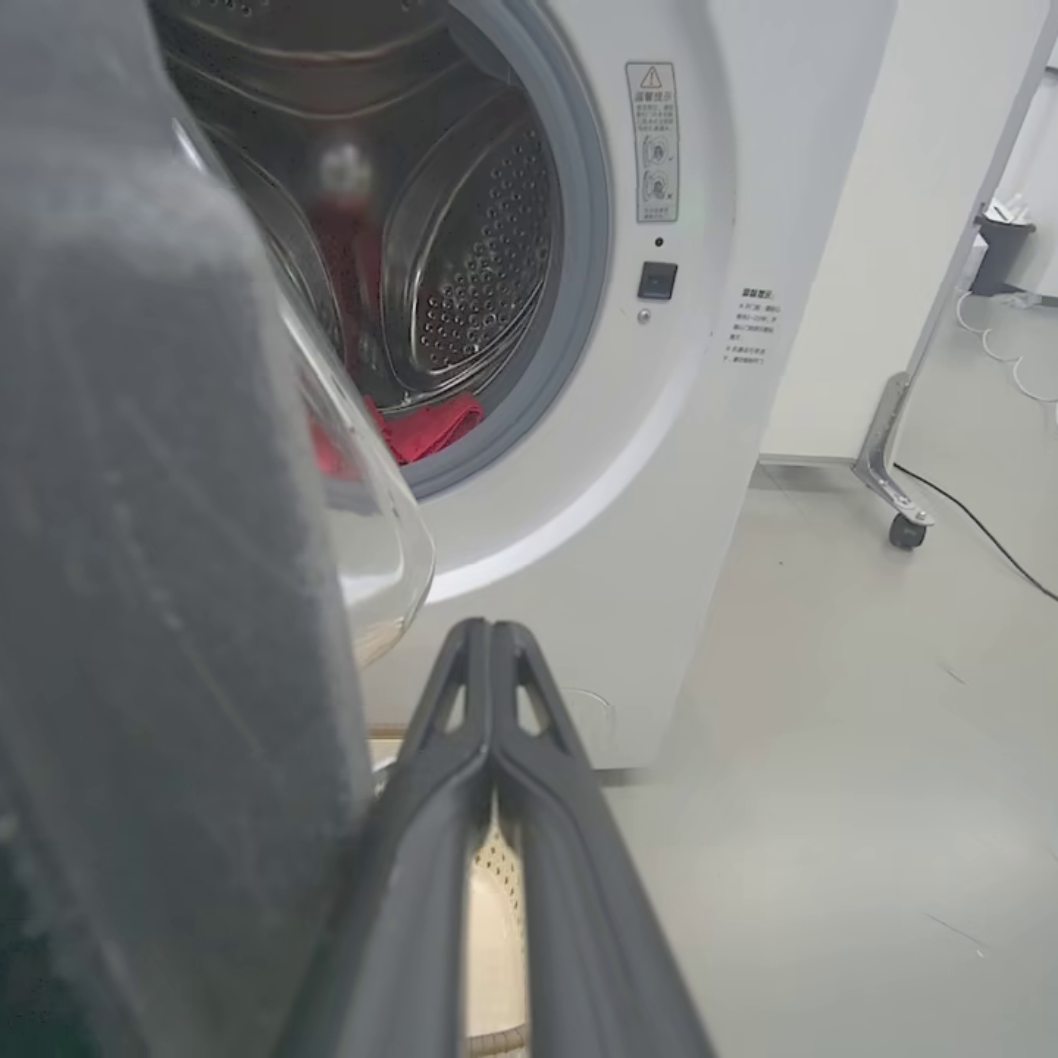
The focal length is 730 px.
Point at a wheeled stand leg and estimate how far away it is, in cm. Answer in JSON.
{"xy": [911, 523], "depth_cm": 102.3}
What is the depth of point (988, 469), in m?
1.282
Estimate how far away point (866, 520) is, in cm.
108.8
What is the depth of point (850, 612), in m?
0.892
